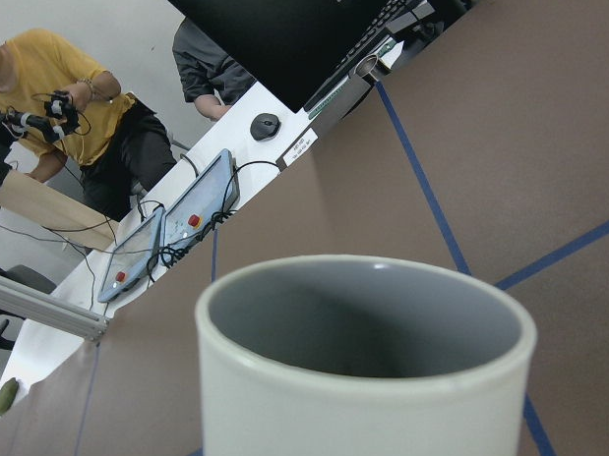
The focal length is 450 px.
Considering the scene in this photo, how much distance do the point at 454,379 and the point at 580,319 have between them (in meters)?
0.314

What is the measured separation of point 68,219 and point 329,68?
1.236 m

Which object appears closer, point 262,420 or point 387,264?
point 262,420

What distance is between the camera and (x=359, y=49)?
0.946 m

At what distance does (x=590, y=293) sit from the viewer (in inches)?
13.57

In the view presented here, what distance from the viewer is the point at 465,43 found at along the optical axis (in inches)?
23.31

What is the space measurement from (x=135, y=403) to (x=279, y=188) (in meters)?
0.437

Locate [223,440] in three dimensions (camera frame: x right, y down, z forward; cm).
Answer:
(-1.8, 4.7, 10.1)

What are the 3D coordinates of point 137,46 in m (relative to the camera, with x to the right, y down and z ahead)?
(-0.911, -0.990, 2.476)

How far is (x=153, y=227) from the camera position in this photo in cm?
133.6

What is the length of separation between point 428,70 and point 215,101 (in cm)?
139.5

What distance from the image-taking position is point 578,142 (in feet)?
1.353

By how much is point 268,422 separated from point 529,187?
40.8 cm

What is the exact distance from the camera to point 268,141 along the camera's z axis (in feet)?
3.717

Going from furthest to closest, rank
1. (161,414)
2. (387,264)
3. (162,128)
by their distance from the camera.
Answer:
(162,128) > (161,414) > (387,264)

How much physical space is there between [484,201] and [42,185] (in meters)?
1.570

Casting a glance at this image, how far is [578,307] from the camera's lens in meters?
0.347

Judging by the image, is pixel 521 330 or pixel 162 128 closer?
pixel 521 330

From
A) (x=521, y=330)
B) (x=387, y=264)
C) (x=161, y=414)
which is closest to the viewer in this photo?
(x=521, y=330)

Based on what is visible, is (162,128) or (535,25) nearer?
(535,25)

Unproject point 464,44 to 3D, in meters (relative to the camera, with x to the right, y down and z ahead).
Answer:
(0.210, -0.241, 0.593)

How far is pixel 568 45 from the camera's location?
472 mm

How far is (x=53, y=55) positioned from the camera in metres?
1.771
